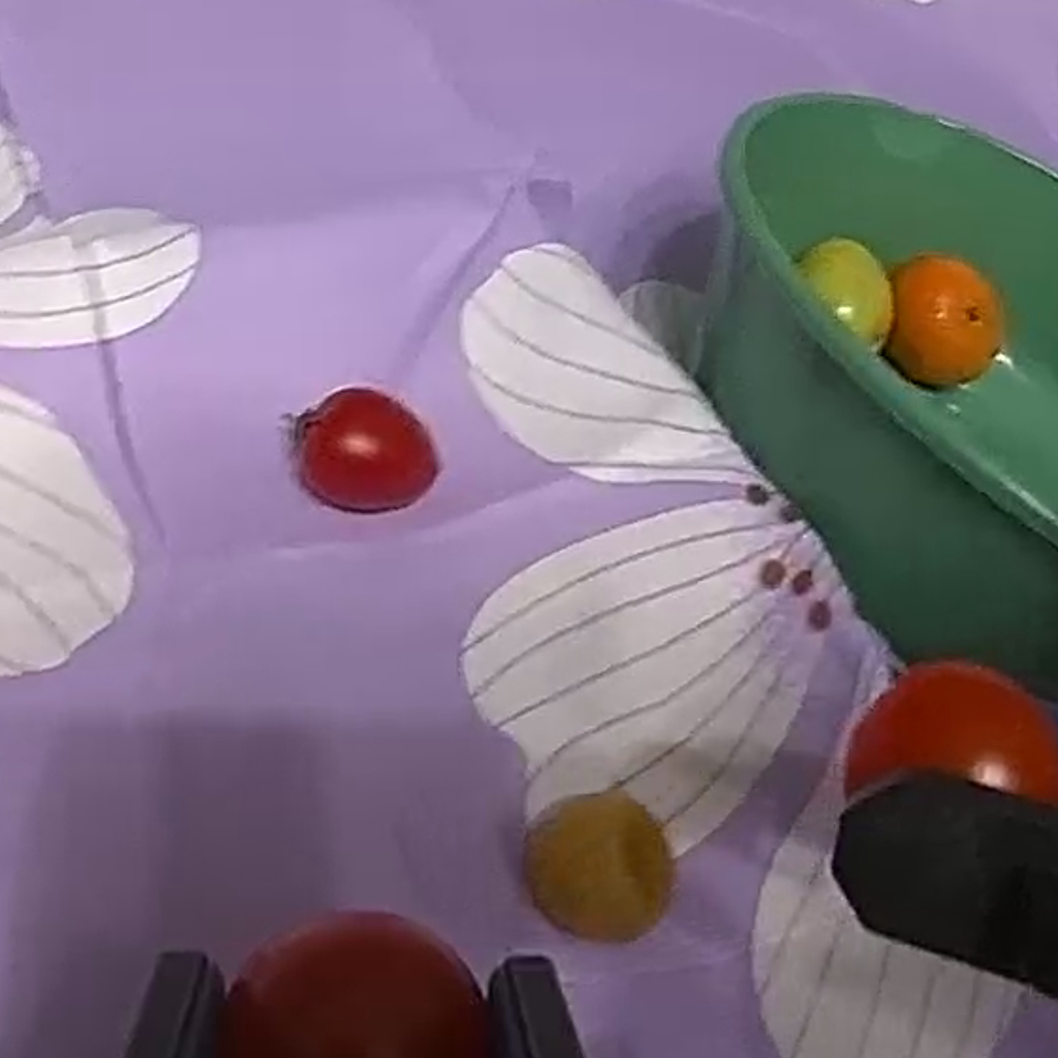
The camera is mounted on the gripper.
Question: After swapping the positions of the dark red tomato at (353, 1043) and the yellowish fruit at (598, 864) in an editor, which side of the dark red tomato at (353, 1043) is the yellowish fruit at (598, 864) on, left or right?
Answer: Left.

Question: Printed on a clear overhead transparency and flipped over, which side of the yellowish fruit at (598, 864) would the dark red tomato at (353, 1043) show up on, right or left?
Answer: Right.

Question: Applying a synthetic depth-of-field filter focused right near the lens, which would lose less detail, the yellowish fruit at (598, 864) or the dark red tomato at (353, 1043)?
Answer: The dark red tomato.

